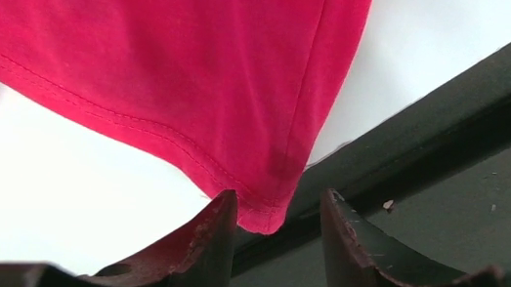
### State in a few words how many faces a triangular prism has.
It has five faces.

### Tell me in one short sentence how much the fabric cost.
I can't tell its price from a photo.

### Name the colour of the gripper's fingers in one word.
Black

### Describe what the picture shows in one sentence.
A piece of reddish-pink fabric with stitched hems lies over a white surface beside a dark grooved edge, with the dark tips of a gripper at the bottom of the view.

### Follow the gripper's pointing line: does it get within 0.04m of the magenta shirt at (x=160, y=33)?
nope

